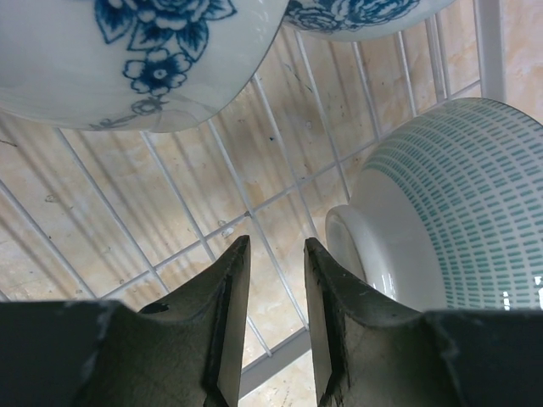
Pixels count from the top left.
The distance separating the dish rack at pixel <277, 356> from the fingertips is 8.1 cm.
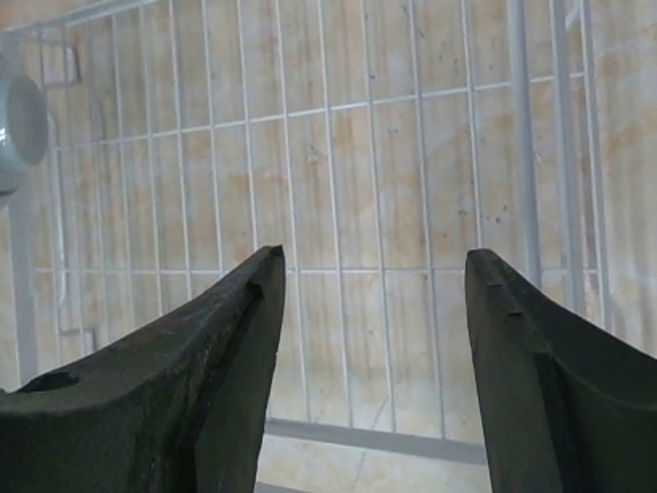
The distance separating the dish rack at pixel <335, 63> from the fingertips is 24.6 cm.
